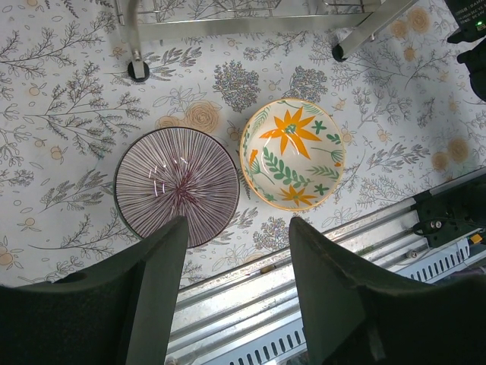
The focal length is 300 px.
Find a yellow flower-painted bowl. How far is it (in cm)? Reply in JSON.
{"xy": [292, 151], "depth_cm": 36.6}
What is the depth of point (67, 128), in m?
0.312
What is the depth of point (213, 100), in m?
0.353
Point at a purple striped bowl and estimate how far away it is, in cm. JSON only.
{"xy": [176, 171], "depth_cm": 31.4}
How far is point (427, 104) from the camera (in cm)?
43.5
